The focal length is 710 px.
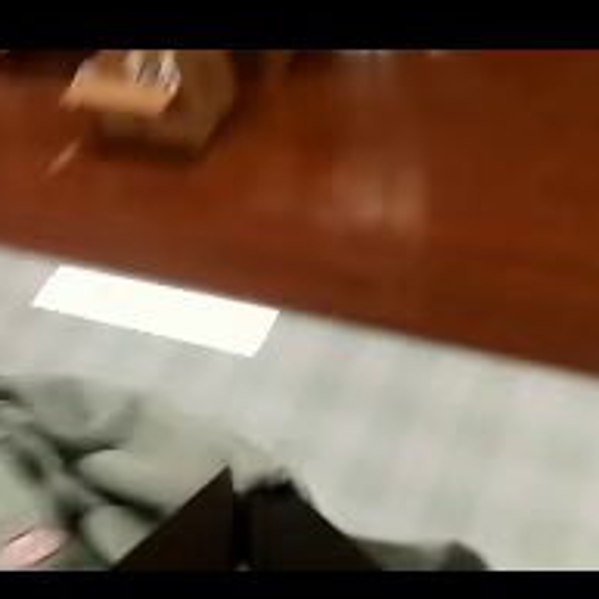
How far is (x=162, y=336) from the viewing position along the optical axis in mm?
759

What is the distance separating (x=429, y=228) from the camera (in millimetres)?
803

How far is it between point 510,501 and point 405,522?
88 millimetres

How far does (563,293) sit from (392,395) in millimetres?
198

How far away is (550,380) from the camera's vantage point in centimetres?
65.7

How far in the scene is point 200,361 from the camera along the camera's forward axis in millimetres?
731

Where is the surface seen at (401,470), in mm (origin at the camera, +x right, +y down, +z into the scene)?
(90, 150, 627)

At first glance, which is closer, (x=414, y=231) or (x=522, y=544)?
(x=522, y=544)

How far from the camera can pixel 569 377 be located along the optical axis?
2.155 ft

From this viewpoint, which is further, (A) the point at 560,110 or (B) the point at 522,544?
(A) the point at 560,110

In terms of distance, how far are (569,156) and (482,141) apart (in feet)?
0.323

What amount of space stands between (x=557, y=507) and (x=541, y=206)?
34.3cm

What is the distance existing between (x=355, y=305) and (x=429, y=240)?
116 mm

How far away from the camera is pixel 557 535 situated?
574 mm

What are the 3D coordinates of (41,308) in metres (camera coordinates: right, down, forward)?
(-0.303, 0.010, 0.816)

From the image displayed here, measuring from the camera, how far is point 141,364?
2.424ft

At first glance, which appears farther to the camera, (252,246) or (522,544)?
(252,246)

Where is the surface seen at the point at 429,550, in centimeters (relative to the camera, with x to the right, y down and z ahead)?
(10.6, 20.5, 57.9)

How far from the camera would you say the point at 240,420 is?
0.679 meters

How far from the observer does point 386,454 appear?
0.638 metres

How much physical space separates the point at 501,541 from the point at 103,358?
0.433m
